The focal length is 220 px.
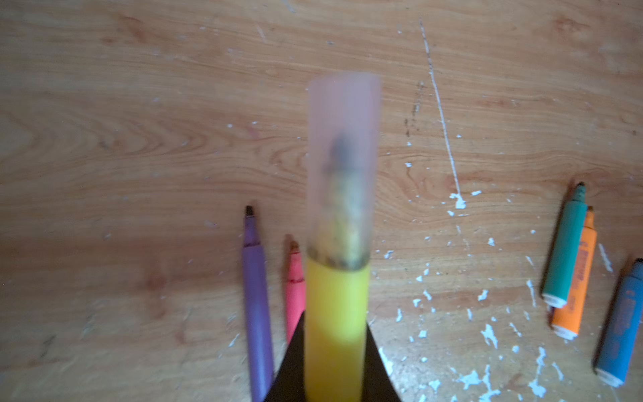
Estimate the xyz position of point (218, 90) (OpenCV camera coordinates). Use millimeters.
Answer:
(-85, -75, 176)

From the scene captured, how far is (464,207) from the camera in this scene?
20.5 centimetres

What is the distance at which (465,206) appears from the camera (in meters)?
0.206

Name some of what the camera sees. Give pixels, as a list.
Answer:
- cap (343, 139)
- yellow pen (336, 313)

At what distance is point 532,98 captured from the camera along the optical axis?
245 mm

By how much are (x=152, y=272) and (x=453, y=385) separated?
0.775 feet

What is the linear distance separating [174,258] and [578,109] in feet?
1.393

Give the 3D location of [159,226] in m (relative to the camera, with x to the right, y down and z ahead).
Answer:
(-0.114, 0.021, 0.153)

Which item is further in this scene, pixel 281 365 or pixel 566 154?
pixel 566 154

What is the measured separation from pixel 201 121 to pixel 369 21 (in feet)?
0.581

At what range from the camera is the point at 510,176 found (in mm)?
222

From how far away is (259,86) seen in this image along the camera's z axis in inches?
7.24

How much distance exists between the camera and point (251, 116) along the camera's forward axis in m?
0.179

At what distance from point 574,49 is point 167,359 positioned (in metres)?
0.497

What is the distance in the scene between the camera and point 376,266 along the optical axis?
18.0 centimetres

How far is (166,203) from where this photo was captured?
15.6 cm

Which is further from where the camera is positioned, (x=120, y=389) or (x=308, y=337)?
(x=120, y=389)
